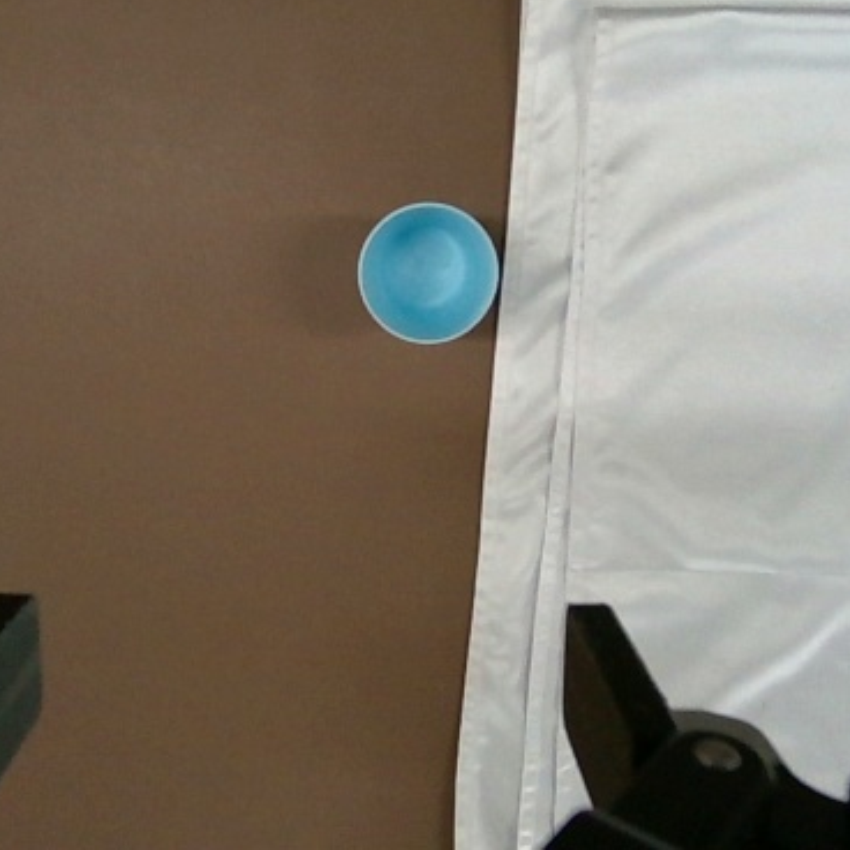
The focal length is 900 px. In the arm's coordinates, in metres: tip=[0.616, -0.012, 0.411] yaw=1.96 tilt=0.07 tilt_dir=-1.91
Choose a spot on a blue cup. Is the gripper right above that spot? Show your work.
Blue cup: at (428, 262)
Going straight down, the gripper lands at: (378, 373)
Gap right in the image ≈ 0.032 m
Gap up in the image ≈ 0.071 m
Image right, in the arm's axes = (cos(yaw), sin(yaw)) = (cos(1.96), sin(1.96)) = (-0.379, 0.925)
Image up, in the arm's axes = (-sin(yaw), cos(yaw)) = (-0.925, -0.379)
Move = gap right · image right + gap up · image up = 0.032 · (-0.379, 0.925) + 0.071 · (-0.925, -0.379) = (-0.078, 0.003) m
New position = tip + move = (0.616, -0.012) + (-0.078, 0.003) = (0.538, -0.009) m
Distance to move = √((-0.078)² + 0.003²) = 0.078 m
Lined up (within 0.02 m)? 0.078 ≥ 0.02, so no
